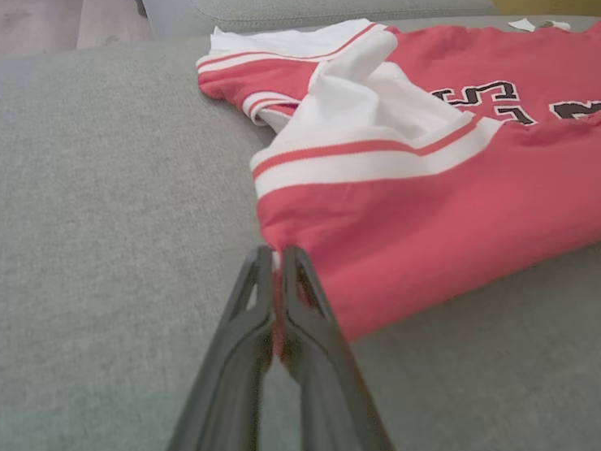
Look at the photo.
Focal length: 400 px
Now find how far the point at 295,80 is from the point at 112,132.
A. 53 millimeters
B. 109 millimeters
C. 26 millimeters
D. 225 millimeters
B
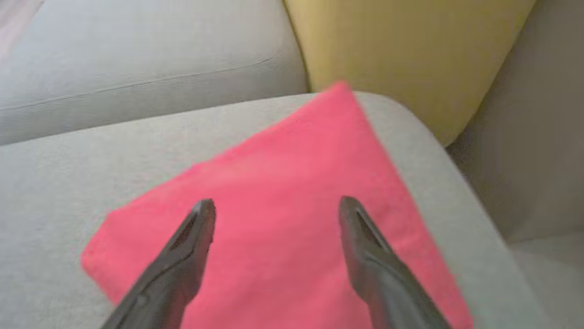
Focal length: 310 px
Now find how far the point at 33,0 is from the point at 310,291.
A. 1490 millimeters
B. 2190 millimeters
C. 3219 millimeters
B
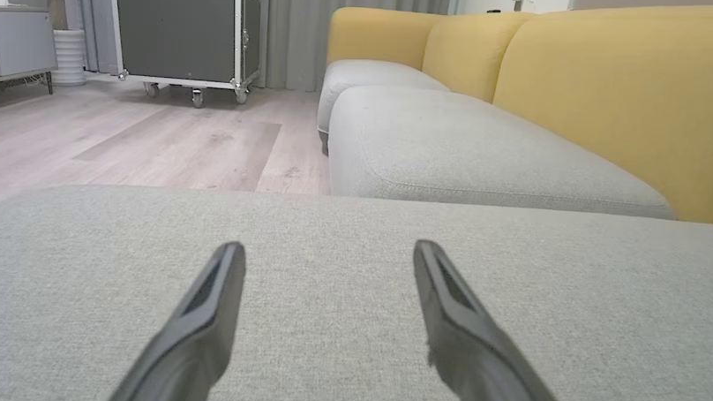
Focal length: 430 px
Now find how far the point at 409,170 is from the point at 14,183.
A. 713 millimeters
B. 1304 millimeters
B
